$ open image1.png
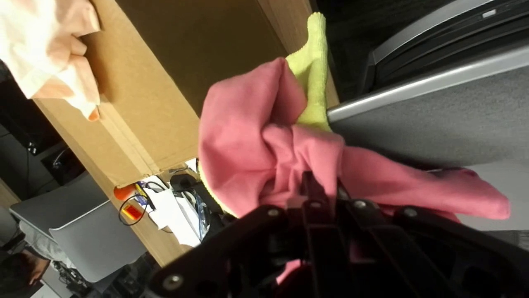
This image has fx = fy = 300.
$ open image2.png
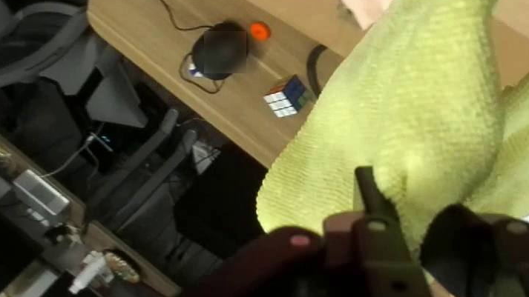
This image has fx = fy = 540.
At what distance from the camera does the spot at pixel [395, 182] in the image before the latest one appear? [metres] 0.161 m
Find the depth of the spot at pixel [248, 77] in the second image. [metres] 1.203 m
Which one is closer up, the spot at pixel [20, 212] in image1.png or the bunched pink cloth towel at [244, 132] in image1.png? the bunched pink cloth towel at [244, 132] in image1.png
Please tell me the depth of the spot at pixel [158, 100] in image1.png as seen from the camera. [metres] 0.398 m
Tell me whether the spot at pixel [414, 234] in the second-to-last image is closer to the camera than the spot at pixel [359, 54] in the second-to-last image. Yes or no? yes
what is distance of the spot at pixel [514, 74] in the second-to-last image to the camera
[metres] 0.134 m
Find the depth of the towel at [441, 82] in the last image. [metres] 0.143 m
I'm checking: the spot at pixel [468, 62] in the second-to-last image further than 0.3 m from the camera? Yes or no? no
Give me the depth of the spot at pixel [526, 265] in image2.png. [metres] 0.103 m
